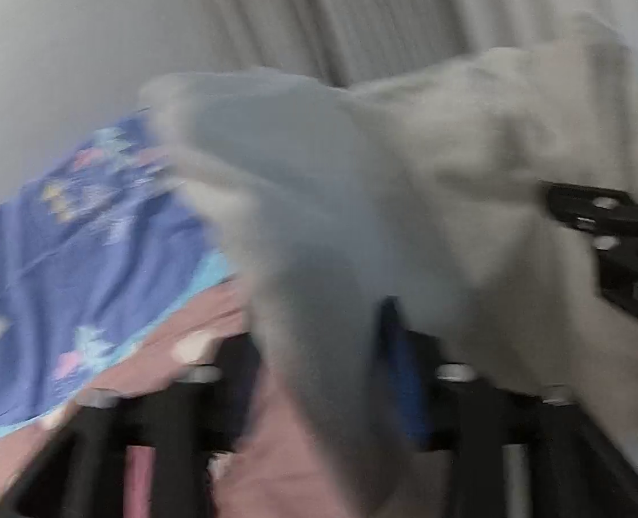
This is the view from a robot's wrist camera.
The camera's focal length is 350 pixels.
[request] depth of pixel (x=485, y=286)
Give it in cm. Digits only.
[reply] 12.2
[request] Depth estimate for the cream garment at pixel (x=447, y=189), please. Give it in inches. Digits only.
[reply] 5.0
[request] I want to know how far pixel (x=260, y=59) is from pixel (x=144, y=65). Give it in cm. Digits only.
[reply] 39.6
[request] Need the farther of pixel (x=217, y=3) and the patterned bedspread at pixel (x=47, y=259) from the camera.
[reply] pixel (x=217, y=3)
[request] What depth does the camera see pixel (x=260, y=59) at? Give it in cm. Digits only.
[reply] 96.5
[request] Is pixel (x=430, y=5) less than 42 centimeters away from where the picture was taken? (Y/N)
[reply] N
